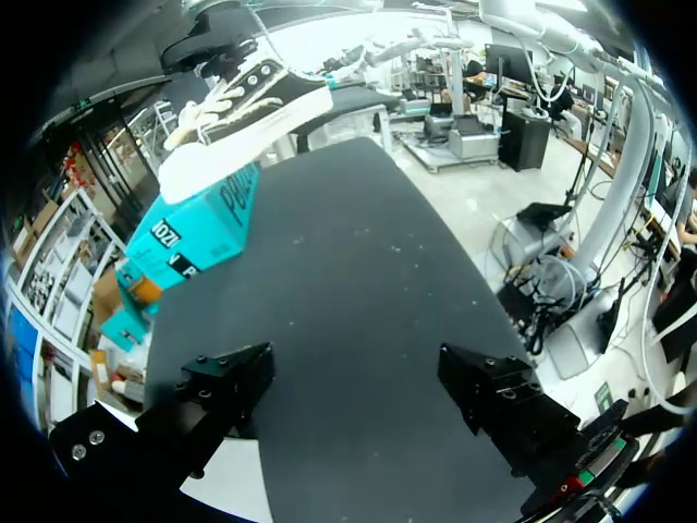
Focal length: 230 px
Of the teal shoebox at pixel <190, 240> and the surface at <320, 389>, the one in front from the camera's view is the surface at <320, 389>.
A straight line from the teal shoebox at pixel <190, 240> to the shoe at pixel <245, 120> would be thirty-two centimetres long.
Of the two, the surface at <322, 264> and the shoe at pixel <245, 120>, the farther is the surface at <322, 264>.
